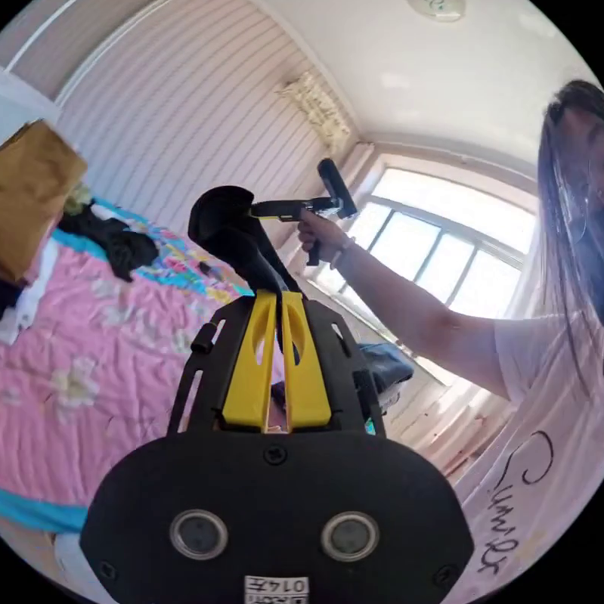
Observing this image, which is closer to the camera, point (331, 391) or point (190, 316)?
point (331, 391)

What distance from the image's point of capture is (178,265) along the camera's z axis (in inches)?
49.46

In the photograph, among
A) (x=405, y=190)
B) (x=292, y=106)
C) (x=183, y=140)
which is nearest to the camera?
(x=183, y=140)

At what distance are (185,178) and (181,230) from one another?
54.5 cm

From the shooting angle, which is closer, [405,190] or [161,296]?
[161,296]

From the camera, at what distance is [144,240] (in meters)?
1.024

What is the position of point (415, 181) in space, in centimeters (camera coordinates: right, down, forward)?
(174.7, -177.4, 264.9)

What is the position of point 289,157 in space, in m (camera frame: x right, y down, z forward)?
(-0.136, -1.800, 2.292)

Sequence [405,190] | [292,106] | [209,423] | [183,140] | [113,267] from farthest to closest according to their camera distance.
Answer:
[405,190] > [292,106] > [183,140] > [113,267] > [209,423]

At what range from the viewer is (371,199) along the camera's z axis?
2.977m

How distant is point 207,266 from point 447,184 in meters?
3.202

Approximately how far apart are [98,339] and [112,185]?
180.6cm

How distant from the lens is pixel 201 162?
168.2 centimetres

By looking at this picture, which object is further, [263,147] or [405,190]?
[405,190]

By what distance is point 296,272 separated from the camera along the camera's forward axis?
2708 millimetres

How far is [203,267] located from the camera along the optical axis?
151.7 cm

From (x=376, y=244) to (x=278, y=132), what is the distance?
6.219ft

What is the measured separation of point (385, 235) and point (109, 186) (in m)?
3.203

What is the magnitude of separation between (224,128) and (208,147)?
0.887 feet

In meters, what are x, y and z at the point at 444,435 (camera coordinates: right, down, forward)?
(1.154, 1.072, 1.310)

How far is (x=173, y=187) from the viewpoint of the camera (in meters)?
1.639

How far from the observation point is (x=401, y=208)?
8.692ft

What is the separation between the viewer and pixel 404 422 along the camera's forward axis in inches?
65.95
